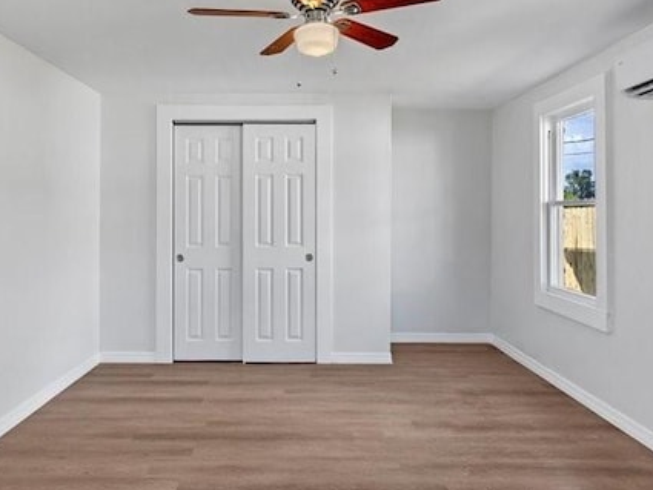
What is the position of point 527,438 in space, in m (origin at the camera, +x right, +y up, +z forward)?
(1.12, -1.08, 3.27)

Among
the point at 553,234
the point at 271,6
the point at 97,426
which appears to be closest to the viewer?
the point at 271,6

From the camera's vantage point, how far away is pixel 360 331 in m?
4.77

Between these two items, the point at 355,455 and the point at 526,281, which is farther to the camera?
the point at 526,281

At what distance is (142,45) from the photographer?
3221 millimetres

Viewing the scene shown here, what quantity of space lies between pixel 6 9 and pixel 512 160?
13.5ft

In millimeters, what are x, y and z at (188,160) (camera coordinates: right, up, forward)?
(-1193, 729, 4609)

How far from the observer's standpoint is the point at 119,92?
175 inches

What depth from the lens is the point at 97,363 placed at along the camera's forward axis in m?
4.57

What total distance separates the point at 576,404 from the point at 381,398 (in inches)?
50.2

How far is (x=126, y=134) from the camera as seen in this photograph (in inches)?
178

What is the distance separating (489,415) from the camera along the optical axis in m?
3.62

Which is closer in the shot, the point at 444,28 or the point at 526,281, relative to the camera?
the point at 444,28

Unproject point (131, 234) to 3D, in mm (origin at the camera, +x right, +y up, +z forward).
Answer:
(-1667, 93, 4576)

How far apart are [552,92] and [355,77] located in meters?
1.50

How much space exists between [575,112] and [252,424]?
122 inches

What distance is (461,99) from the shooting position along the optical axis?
195 inches

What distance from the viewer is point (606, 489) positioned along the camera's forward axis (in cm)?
272

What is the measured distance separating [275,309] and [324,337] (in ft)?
1.57

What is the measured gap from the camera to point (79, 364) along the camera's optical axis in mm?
4219

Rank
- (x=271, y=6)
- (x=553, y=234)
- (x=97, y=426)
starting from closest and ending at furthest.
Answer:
(x=271, y=6) < (x=97, y=426) < (x=553, y=234)

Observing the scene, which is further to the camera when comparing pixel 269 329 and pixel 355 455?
pixel 269 329

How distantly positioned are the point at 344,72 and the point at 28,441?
10.1 ft
